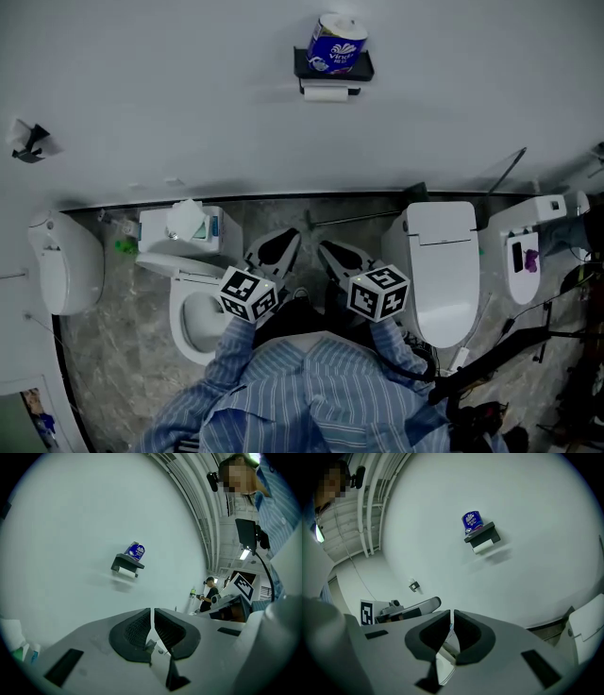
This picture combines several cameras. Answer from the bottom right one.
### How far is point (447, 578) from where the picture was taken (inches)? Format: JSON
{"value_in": 26.4}

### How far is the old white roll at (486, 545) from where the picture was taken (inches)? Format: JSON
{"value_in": 12.2}

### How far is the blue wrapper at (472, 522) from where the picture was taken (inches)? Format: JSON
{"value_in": 11.3}

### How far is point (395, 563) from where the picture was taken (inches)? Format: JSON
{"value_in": 50.1}

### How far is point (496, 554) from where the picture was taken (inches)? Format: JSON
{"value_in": 14.9}

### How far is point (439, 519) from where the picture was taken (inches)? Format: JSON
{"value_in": 17.4}

